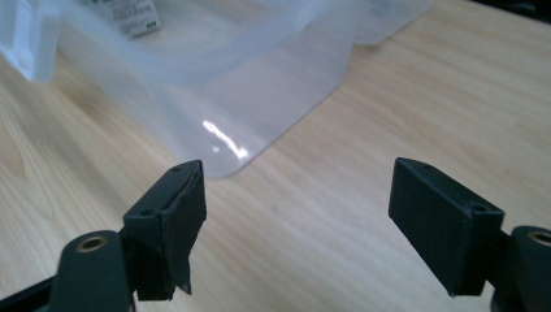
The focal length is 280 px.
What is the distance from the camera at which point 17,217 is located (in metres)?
0.182

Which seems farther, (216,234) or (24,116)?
(24,116)

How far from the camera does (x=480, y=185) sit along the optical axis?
19.8 cm

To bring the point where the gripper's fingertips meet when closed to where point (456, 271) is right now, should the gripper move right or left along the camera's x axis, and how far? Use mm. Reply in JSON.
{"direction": "right", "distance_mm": 34}

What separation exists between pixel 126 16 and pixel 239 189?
22.1 centimetres

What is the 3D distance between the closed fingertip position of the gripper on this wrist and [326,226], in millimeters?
82

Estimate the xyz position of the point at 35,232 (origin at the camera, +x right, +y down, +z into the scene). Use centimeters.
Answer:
(-15.1, 4.8, 17.7)

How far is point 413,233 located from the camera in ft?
0.274

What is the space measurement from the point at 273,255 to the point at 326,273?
0.033 metres

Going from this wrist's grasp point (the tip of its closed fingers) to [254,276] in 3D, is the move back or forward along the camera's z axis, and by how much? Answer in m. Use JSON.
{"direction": "forward", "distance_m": 0.050}

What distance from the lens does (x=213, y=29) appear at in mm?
314

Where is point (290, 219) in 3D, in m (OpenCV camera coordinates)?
(0.010, 0.041, 0.183)

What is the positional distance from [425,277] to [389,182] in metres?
0.064

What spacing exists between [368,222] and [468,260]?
0.120 m

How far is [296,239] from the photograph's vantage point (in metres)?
0.175

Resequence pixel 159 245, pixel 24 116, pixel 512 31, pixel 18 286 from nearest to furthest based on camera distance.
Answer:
1. pixel 159 245
2. pixel 18 286
3. pixel 24 116
4. pixel 512 31

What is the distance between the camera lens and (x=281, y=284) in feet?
0.525

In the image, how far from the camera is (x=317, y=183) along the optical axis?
0.652 ft

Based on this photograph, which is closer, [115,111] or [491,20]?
[115,111]

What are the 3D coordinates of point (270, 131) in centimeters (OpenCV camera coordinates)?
(-0.3, -1.9, 22.5)

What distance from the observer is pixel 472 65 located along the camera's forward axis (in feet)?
0.908

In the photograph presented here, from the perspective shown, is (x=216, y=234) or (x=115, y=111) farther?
(x=115, y=111)

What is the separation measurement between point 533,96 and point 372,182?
0.184 m

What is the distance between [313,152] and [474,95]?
0.537 feet

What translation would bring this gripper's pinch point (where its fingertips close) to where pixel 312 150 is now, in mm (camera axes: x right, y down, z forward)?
(20, -11, 103)

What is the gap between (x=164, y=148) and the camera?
0.707 feet

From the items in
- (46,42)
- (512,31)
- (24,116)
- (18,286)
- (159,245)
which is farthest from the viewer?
(512,31)
